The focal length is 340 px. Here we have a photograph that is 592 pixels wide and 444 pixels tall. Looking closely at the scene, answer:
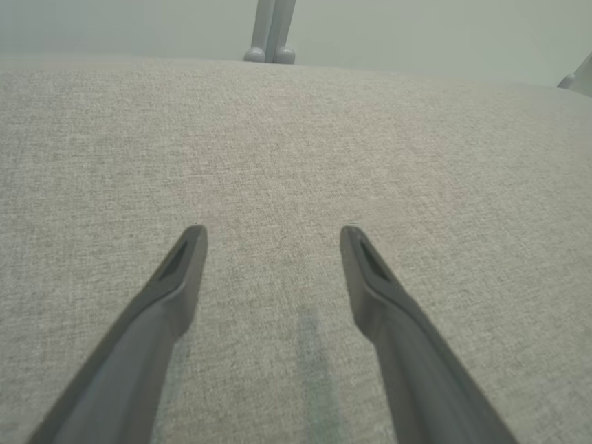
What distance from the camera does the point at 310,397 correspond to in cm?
11.2

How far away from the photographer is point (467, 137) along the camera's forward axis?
0.835 ft

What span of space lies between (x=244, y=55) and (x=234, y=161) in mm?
471

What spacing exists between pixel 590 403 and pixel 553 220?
11.2 cm

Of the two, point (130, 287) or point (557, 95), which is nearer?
point (130, 287)

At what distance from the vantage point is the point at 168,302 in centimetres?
7.7

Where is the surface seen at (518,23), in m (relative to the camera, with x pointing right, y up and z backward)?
(0.469, 0.420, -0.721)

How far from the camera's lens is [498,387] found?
0.13 m

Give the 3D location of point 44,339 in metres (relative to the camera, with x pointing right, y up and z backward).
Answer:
(-0.080, -0.038, -0.098)

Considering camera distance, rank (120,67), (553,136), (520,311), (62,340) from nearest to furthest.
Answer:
(62,340) → (520,311) → (120,67) → (553,136)

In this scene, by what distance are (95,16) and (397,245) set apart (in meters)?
0.51

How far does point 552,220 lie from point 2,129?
1.016 ft

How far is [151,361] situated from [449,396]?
2.30 inches

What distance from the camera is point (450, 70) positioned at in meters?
0.76

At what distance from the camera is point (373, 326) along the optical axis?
0.09m

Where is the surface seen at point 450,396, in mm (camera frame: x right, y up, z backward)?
(28, -32, -63)

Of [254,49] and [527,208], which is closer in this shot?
[527,208]

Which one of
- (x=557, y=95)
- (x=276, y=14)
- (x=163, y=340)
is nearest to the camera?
(x=163, y=340)

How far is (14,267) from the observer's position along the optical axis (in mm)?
108

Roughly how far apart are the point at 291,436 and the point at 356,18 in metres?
0.64

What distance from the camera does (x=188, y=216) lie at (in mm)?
142

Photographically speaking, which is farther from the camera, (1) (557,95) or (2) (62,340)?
(1) (557,95)

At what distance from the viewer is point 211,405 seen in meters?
0.10
